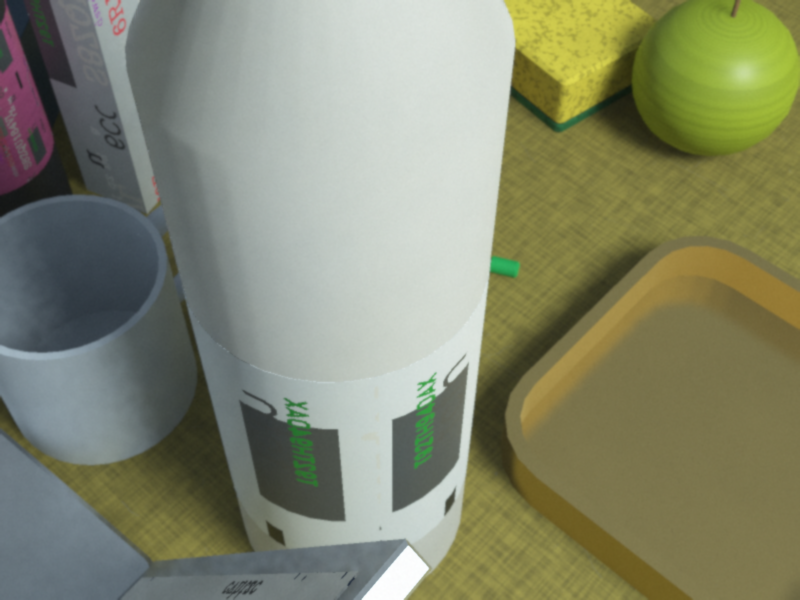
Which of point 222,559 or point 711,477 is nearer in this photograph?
point 222,559

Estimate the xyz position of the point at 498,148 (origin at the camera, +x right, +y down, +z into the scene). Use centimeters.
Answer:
(2.3, -3.5, 24.7)

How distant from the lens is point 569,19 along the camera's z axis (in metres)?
0.553

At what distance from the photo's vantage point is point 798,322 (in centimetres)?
47.1

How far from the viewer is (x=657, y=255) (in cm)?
47.2

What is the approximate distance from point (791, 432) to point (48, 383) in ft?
0.977

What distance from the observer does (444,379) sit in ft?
0.977

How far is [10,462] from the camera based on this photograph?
0.421 metres

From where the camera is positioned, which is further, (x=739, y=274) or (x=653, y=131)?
(x=653, y=131)

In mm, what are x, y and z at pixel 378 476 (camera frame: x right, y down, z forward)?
(-7, 53, 320)

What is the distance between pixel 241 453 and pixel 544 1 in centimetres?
33.4

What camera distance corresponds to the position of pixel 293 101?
207 millimetres

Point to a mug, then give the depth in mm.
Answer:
(77, 302), 466 mm

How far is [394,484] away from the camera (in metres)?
0.329

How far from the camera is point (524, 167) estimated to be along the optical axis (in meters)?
0.537

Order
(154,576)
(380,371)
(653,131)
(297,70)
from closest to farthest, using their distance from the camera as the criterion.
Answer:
(297,70) < (380,371) < (154,576) < (653,131)

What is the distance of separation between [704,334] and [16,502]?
11.73 inches

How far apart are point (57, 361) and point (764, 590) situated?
275mm
